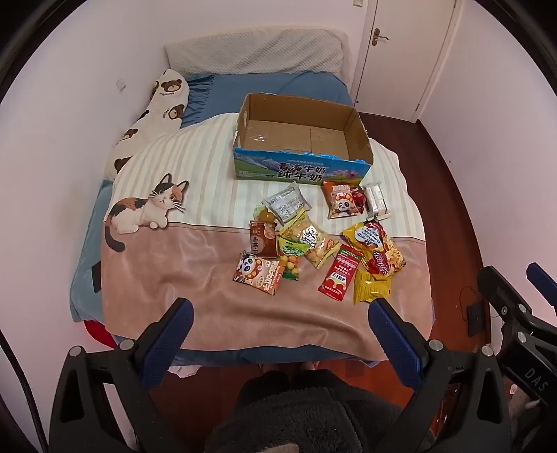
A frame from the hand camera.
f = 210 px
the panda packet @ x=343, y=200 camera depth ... 19 in
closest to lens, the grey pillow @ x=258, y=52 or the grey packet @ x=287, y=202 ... The grey packet
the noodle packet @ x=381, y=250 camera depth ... 18 in
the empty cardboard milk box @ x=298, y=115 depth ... 22 in
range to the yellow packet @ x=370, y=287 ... 17 in
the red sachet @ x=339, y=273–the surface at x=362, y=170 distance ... 10 in
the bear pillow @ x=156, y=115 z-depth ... 41 in
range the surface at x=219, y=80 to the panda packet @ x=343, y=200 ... 59 in
